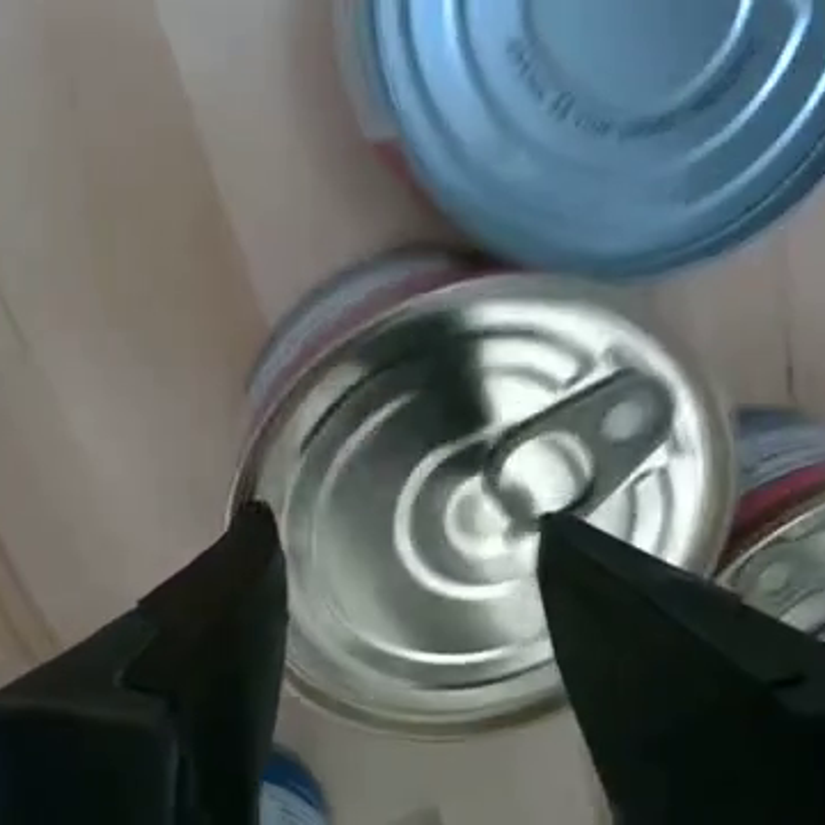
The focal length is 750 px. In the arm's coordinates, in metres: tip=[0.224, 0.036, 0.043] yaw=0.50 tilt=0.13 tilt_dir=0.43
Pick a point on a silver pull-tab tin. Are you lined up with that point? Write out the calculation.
Silver pull-tab tin: pixel (486, 505)
Spot straight below the gripper: (398, 506)
Gap right in the image ≈ 0.014 m
Gap up in the image ≈ -0.001 m
Image right, in the arm's axes = (cos(yaw), sin(yaw)) = (cos(0.50), sin(0.50)) = (0.878, 0.479)
Image up, in the arm's axes = (-sin(yaw), cos(yaw)) = (-0.479, 0.878)
Move = gap right × image right + gap up × image up = 0.014 × (0.878, 0.479) + (-0.001) × (-0.479, 0.878) = (0.013, 0.006) m
Goal = tip + move = (0.224, 0.036) + (0.013, 0.006) = (0.237, 0.042) m
Distance to move = √(0.013² + 0.006²) = 0.014 m
Lined up (within 0.02 m)? 0.014 < 0.02, so yes
